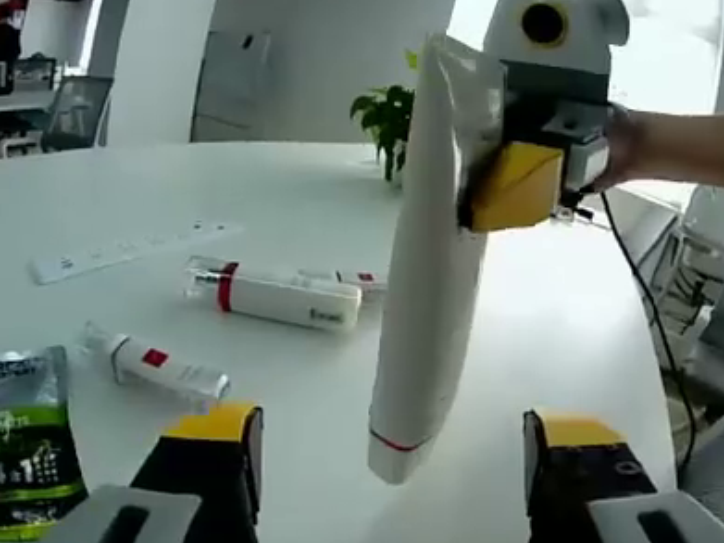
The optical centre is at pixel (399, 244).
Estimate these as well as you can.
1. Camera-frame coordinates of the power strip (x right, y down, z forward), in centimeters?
(-34.5, 3.1, 30.4)
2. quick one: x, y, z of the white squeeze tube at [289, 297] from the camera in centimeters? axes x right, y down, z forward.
(-9.2, 5.3, 33.1)
